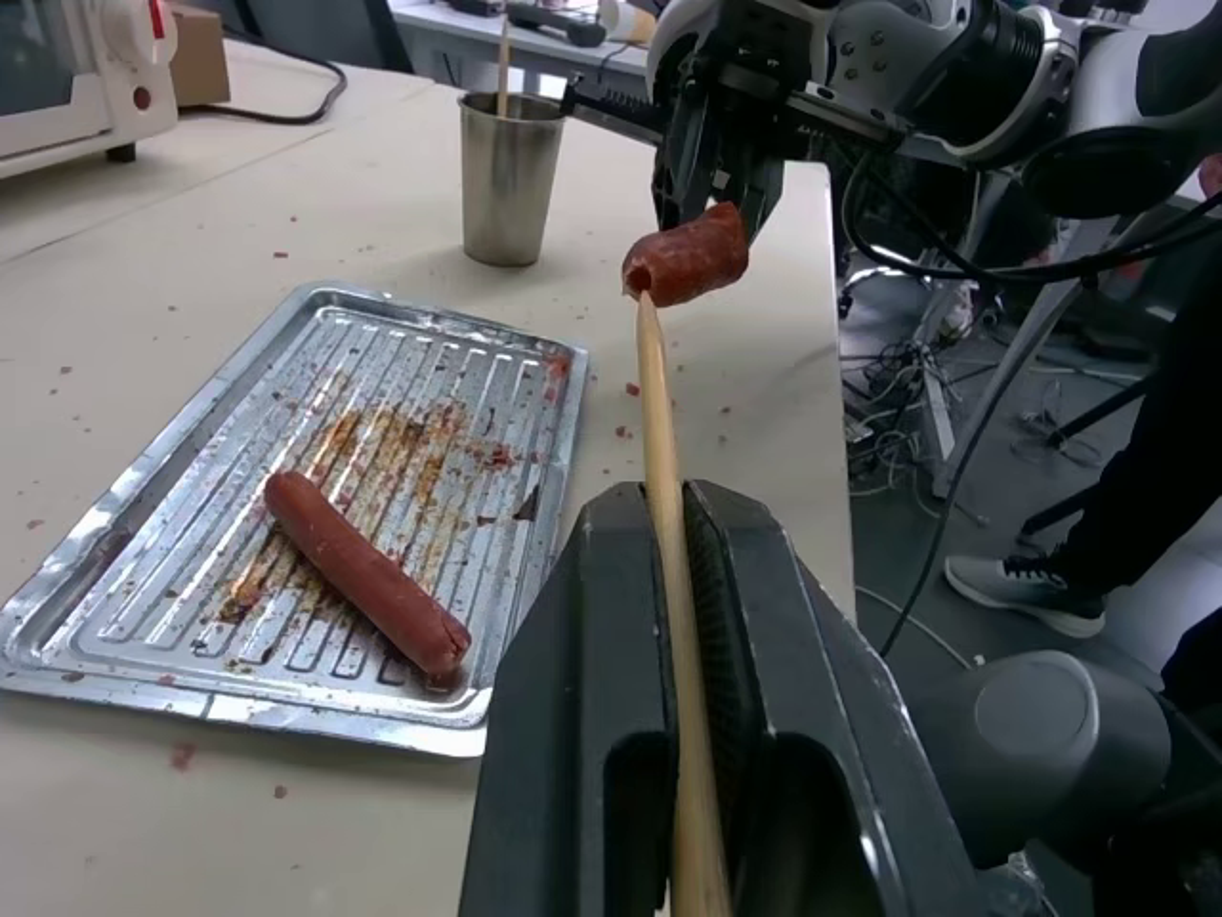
Input: Would choosing the sausage at pixel (x=367, y=577) be an error if the request was for whichever of the sausage at pixel (x=367, y=577) and the wooden skewer at pixel (x=697, y=870) is further right in the image?
[A] no
[B] yes
Output: B
Input: If the wooden skewer at pixel (x=697, y=870) were picked up and set down right beside the sausage at pixel (x=367, y=577), would it have moved mostly away from the camera or toward the camera?
[A] toward the camera
[B] away from the camera
Output: B
Input: Which side of the wooden skewer at pixel (x=697, y=870), right or left as the camera sees it, would you poke so that it slides farther from the sausage at pixel (x=367, y=577)?
[A] left
[B] right
Output: A
Input: Suppose the wooden skewer at pixel (x=697, y=870) and the sausage at pixel (x=367, y=577) traded spots. Would the wooden skewer at pixel (x=697, y=870) then be farther from the camera than the sausage at pixel (x=367, y=577)?
[A] yes
[B] no
Output: A
